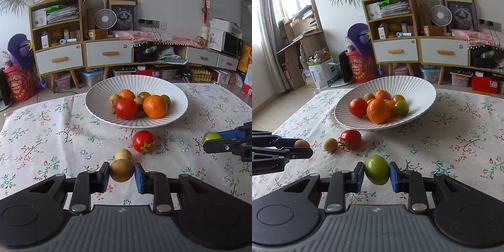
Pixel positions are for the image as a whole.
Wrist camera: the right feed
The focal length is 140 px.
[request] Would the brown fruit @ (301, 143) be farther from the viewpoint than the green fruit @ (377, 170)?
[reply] Yes.
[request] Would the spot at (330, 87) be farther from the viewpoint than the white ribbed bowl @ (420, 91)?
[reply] Yes.
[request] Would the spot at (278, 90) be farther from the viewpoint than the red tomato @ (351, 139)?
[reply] Yes.
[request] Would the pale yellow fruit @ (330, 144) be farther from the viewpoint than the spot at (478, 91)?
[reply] No.
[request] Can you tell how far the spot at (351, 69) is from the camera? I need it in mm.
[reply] Approximately 1378mm.
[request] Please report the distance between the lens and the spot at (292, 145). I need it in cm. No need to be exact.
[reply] Approximately 21cm.
